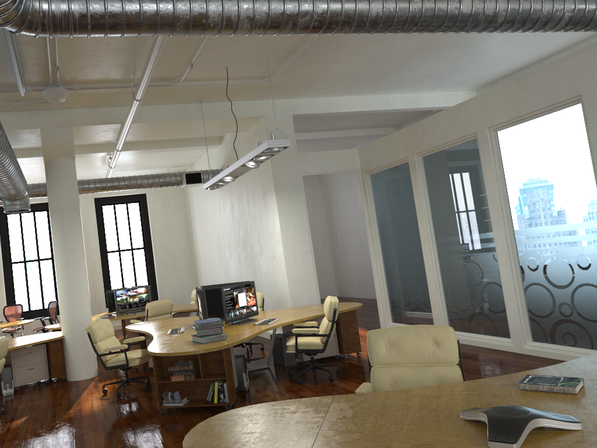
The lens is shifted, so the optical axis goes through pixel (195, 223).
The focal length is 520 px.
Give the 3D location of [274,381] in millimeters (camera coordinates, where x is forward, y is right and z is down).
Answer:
(6785, 1046, 2062)

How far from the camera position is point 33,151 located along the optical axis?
35.9ft

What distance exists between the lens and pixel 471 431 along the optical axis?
94.0 inches

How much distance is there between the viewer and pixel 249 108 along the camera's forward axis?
9.31 metres

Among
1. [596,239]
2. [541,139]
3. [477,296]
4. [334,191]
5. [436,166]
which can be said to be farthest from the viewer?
[334,191]

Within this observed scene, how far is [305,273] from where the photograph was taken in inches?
364

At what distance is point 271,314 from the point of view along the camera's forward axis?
7943 millimetres

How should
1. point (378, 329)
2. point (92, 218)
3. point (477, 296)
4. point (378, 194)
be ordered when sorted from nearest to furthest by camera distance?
point (378, 329), point (477, 296), point (378, 194), point (92, 218)

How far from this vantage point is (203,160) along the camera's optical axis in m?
13.6

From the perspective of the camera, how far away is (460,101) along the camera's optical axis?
34.2 ft

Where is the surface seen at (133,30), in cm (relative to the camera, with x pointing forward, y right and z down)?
(373, -45, -140)

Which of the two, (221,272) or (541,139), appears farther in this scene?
(221,272)

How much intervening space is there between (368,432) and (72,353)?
263 inches

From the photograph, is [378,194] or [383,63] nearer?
[383,63]

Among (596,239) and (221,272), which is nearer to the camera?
(596,239)

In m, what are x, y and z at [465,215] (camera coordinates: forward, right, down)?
(7.41, 3.88, -0.12)

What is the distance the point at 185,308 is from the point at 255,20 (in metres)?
7.66

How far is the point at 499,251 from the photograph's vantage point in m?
6.80

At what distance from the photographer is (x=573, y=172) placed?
19.0ft

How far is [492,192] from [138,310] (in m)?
7.33

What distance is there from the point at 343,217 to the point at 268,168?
7394 millimetres

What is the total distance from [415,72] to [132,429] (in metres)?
7.35

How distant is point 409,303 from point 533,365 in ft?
9.38
